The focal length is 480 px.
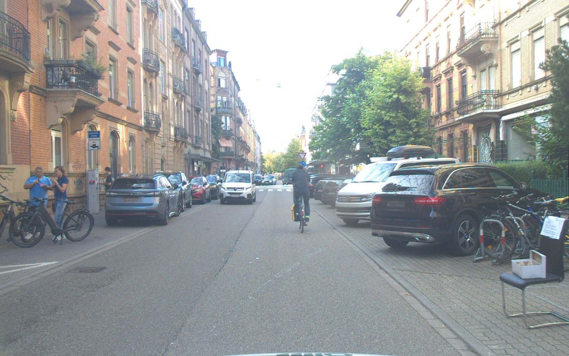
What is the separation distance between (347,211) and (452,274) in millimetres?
7224

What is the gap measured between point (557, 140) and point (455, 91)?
1771cm

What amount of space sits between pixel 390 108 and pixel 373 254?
951 inches

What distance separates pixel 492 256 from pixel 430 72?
31.0 metres

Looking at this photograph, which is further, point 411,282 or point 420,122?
point 420,122

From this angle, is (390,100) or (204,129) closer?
(390,100)

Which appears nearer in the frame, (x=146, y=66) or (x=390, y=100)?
(x=146, y=66)

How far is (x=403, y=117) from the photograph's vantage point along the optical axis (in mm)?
31308

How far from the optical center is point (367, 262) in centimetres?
843

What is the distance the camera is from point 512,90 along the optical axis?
2416 centimetres

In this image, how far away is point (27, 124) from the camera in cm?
1499

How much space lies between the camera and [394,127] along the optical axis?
108 ft

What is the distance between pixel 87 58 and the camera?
66.7 feet

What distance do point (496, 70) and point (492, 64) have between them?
0.82 metres

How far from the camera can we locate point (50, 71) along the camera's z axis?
16.4 metres

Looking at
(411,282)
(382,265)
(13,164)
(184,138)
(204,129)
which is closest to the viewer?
(411,282)

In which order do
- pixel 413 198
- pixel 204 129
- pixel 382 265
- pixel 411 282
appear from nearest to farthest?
pixel 411 282
pixel 382 265
pixel 413 198
pixel 204 129

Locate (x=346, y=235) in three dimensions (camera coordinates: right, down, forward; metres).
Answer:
(1.50, 1.50, 12.54)

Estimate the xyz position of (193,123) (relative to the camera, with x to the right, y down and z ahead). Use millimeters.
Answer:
(-8957, -4585, 44715)

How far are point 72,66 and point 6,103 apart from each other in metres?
3.02

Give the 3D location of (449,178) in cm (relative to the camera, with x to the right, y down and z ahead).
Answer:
(296, 6, 883)

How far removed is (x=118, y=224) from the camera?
544 inches

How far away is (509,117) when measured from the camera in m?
24.4
